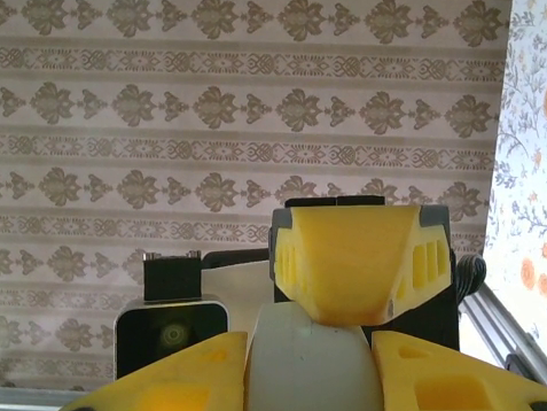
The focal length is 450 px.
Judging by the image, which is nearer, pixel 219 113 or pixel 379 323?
pixel 379 323

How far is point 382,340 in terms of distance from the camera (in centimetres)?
8.4

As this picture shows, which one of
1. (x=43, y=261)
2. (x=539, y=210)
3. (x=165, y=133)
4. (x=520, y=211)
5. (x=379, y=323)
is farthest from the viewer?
(x=43, y=261)

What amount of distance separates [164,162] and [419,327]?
25.82 inches

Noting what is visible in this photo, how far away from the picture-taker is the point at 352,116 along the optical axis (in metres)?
0.71

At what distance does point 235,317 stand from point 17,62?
744mm

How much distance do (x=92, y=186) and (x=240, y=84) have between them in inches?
12.29

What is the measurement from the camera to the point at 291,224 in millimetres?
124

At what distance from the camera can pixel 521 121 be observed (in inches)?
21.16

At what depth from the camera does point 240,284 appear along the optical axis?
19.1 centimetres

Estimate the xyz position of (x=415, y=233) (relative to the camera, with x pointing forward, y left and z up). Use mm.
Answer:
(110, -36, -7)

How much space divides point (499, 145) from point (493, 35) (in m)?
0.19

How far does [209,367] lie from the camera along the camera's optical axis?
7.7 cm

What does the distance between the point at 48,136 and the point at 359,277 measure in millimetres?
795

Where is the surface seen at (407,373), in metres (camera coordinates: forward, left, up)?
(0.071, -0.021, -0.027)

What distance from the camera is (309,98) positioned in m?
0.71

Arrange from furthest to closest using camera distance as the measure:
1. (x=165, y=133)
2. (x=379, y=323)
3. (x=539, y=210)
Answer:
(x=165, y=133) > (x=539, y=210) > (x=379, y=323)

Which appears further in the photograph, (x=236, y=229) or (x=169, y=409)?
(x=236, y=229)

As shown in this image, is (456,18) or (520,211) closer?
(520,211)

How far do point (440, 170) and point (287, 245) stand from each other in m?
0.65

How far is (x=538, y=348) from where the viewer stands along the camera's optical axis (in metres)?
0.49

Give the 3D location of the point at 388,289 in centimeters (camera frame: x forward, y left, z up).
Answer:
(9.4, -2.4, -1.8)

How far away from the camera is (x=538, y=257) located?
0.49 meters
